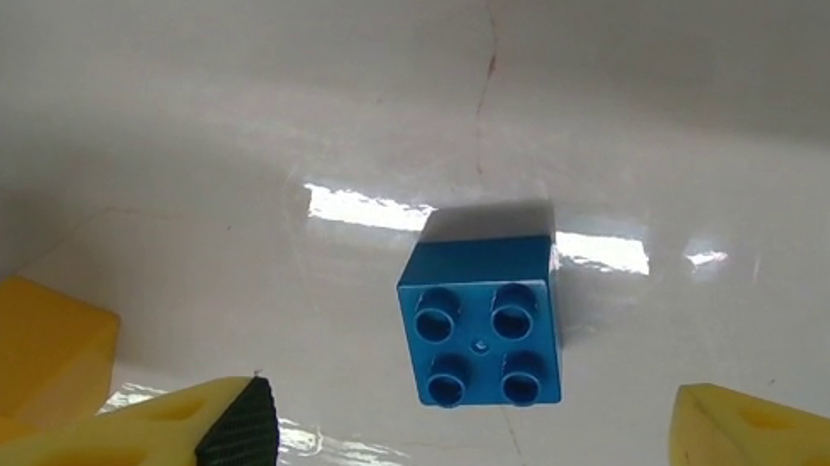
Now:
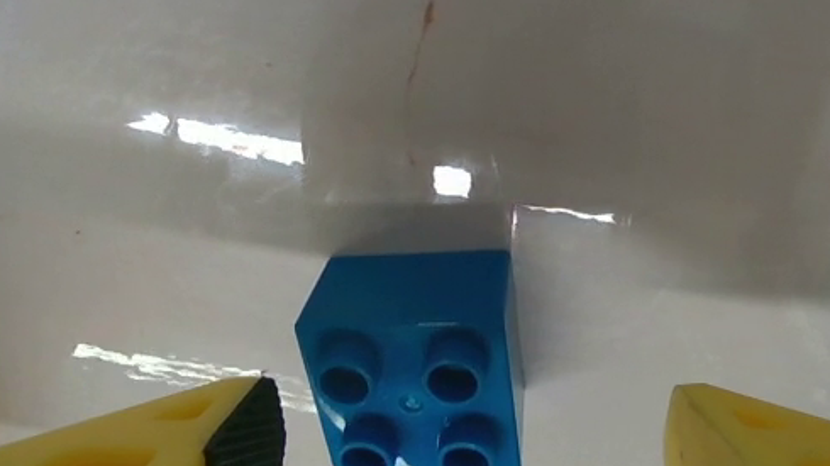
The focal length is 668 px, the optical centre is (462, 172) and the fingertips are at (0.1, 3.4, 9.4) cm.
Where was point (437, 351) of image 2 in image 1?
[501, 301]
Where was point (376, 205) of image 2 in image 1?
[453, 203]
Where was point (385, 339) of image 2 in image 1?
[462, 296]
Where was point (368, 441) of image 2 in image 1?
[448, 372]
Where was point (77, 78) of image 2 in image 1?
[239, 113]
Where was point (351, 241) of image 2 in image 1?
[433, 230]
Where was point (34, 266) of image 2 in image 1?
[194, 255]
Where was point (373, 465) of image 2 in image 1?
[452, 392]
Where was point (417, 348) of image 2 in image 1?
[486, 302]
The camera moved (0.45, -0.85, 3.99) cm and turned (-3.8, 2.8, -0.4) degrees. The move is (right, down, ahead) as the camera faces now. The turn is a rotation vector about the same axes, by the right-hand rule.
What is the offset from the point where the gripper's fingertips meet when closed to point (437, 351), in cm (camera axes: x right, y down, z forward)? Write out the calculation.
Same point in image 1: (501, 301)
Lens distortion: small
Without the rotation = (501, 301) rotated by (3.8, -2.8, 0.4) degrees = (467, 256)
Parallax in y = 256 − 351 = -95 px
Pixels from centre = 256 − 172 = 84 px
Depth = (focal length × move down − pixels from centre × move ahead) ÷ parallax = (668 × (-0.85) − 84 × 3.99) ÷ (-95) = (-567.8 − 335.16) ÷ (-95) = -902.96 ÷ (-95) = 9.5 cm
Right of the camera = (x − centre x) × depth ÷ focal length = (437 − 462) × 9.5 ÷ 668 = -0.4 cm
Down from the camera = (y − centre y) × depth ÷ focal length = (351 − 172) × 9.5 ÷ 668 = 2.5 cm
Offset = (right, down, depth) − fingertips = (-0.4, 2.5, 9.5) − (0.1, 3.4, 9.4) = (-0.5, -0.9, 0.1) cm
If I closed now, would that point be between the fingertips? yes
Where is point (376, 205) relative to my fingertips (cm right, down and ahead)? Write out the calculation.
Same point in image 1: (453, 203)
Lens distortion: small
Without the rotation = (453, 203) rotated by (3.8, -2.8, 0.4) degrees = (420, 159)
Parallax in y = 159 − 205 = -46 px
Pixels from centre = 159 − 172 = -13 px
Depth = (focal length × move down − pixels from centre × move ahead) ÷ parallax = (668 × (-0.85) − (-13) × 3.99) ÷ (-46) = (-567.8 − (-51.87)) ÷ (-46) = -515.93 ÷ (-46) = 11.2 cm
Right of the camera = (x − centre x) × depth ÷ focal length = (376 − 462) × 11.2 ÷ 668 = -1.4 cm
Down from the camera = (y − centre y) × depth ÷ focal length = (205 − 172) × 11.2 ÷ 668 = 0.6 cm
Offset = (right, down, depth) − fingertips = (-1.4, 0.6, 11.2) − (0.1, 3.4, 9.4) = (-1.5, -2.8, 1.8) cm
If I closed now, would that point be between the fingertips? no
